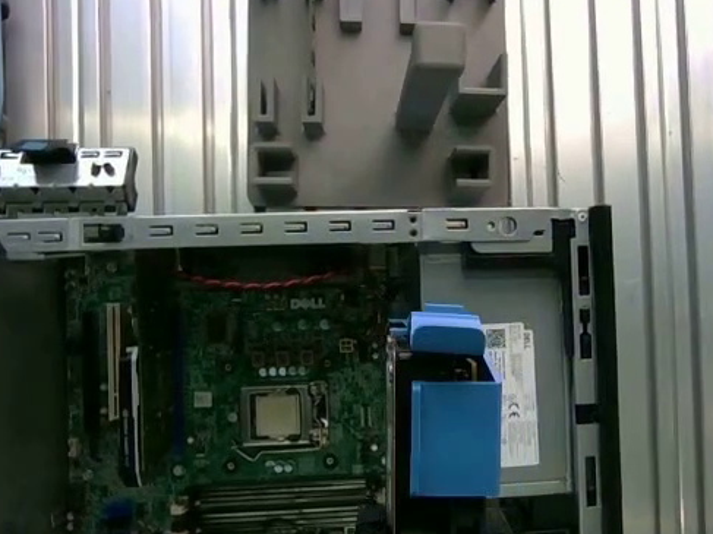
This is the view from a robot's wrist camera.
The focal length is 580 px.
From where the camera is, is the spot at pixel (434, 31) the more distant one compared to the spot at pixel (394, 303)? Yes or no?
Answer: No
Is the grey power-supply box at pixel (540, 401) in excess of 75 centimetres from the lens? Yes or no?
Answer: No
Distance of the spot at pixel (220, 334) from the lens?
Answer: 44.2 centimetres
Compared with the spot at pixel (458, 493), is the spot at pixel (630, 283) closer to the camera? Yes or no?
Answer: No
